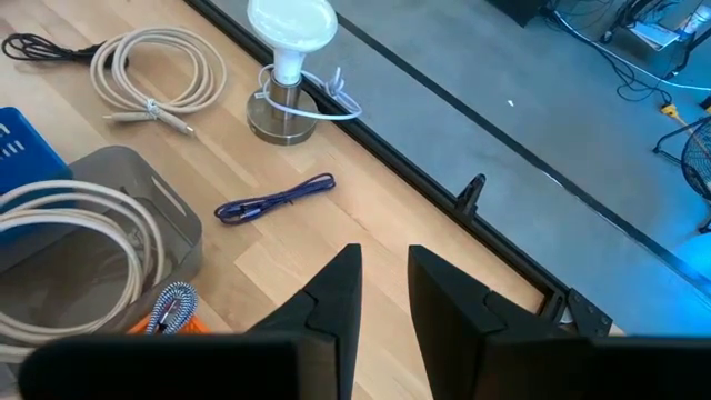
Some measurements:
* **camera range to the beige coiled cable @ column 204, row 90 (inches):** 20
